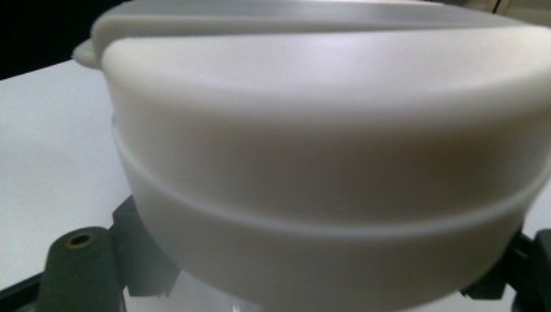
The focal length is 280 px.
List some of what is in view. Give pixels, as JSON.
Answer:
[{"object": "lid", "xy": [325, 148]}]

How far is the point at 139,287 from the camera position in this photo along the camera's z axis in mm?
73

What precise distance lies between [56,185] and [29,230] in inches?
1.52

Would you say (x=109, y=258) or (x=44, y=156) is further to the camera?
(x=44, y=156)

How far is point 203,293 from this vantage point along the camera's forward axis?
136 millimetres

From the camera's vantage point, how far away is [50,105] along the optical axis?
0.936 feet

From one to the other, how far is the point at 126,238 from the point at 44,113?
28.2 cm

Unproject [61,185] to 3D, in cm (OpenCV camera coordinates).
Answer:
(-14.8, 2.1, 19.5)

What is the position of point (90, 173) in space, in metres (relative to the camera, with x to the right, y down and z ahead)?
(-0.134, 0.013, 0.204)

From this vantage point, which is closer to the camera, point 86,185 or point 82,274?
point 82,274

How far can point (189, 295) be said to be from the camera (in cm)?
13.4

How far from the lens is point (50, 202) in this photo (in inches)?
7.19

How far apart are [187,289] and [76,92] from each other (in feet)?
0.923

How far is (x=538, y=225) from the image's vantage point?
168 millimetres

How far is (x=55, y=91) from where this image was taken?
31.2 centimetres

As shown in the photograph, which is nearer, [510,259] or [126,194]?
[510,259]

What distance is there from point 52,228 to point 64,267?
0.478ft

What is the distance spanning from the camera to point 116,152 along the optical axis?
0.223 m
